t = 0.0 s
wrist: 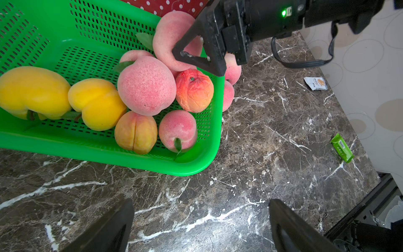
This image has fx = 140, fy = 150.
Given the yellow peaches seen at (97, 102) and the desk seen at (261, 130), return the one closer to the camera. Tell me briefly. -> the yellow peaches
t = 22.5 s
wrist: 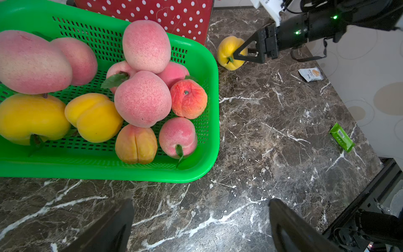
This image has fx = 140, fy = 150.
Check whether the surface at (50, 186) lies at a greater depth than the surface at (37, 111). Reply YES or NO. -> YES
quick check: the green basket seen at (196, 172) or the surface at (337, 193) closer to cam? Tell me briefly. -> Looks like the green basket seen at (196, 172).
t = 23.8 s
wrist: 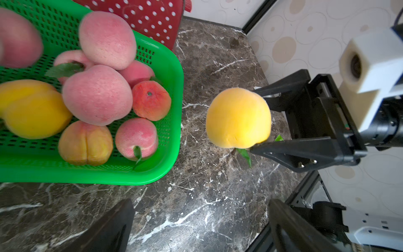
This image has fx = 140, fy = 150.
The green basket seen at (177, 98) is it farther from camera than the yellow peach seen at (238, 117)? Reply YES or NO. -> YES
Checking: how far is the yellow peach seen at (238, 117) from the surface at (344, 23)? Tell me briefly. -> Somewhere around 69.2 centimetres.
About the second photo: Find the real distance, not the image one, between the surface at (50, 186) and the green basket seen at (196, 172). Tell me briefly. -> approx 25.7 centimetres
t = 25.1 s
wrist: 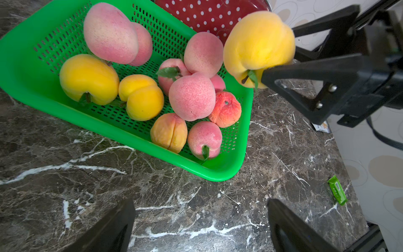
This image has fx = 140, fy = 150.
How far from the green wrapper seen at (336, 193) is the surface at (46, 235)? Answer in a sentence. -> It's about 75.3 centimetres.
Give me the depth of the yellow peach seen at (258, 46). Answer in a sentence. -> It's 14.6 centimetres away.
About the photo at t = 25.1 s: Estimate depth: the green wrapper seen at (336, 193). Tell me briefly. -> Looks like 48.6 centimetres.
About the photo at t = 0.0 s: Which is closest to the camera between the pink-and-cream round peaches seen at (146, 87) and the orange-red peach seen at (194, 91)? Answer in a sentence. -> The pink-and-cream round peaches are closer to the camera.
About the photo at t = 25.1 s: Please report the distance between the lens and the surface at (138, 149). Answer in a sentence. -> Its depth is about 19.8 centimetres.
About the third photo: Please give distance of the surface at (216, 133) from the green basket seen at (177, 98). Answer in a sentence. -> My estimate is 15.3 centimetres.
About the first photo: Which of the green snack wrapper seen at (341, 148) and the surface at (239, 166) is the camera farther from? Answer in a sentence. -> I'd go with the green snack wrapper seen at (341, 148).
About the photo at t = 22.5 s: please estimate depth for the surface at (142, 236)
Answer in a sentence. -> The camera is 25.7 centimetres from the surface at (142, 236).
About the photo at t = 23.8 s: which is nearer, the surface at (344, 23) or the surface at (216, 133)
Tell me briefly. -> Closer: the surface at (216, 133)
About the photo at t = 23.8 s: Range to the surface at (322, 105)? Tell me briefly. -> Maybe 15.9 centimetres.
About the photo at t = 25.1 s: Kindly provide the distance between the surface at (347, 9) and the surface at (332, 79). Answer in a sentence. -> It comes to 10.0 centimetres.
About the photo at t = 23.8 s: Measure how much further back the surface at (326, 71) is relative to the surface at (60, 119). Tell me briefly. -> Close to 35.9 centimetres.
